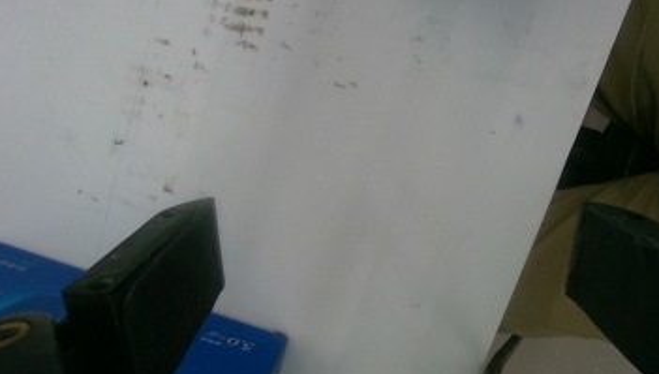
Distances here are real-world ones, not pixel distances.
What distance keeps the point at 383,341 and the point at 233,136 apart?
7.21 inches

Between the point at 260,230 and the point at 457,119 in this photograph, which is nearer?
the point at 457,119

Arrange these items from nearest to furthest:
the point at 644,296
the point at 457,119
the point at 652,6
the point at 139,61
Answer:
the point at 644,296 → the point at 457,119 → the point at 139,61 → the point at 652,6

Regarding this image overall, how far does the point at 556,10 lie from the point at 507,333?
303 millimetres

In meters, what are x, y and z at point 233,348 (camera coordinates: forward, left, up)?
(0.274, 0.063, -0.107)

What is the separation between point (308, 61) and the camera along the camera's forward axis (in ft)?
0.916

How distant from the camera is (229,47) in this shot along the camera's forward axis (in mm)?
285

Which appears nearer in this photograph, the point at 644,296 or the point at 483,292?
the point at 644,296

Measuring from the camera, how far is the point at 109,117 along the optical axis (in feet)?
0.991

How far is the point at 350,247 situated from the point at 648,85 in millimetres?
336

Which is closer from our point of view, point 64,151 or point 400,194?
point 400,194

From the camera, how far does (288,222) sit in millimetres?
294

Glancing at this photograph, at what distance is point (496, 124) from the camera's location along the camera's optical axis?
268 millimetres

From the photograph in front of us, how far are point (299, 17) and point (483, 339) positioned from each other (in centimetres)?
25.9

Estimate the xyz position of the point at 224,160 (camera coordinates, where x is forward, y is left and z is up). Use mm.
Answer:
(295, 74, 19)

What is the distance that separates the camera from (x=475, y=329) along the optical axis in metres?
0.286

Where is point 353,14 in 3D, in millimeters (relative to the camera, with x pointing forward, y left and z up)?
(272, -17, 115)

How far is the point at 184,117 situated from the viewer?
0.967 feet

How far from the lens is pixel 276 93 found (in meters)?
0.284

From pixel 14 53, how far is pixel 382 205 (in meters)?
0.286

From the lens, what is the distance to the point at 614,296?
0.251ft

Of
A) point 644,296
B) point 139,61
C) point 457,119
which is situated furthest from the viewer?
point 139,61

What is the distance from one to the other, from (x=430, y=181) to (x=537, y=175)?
7.2 cm
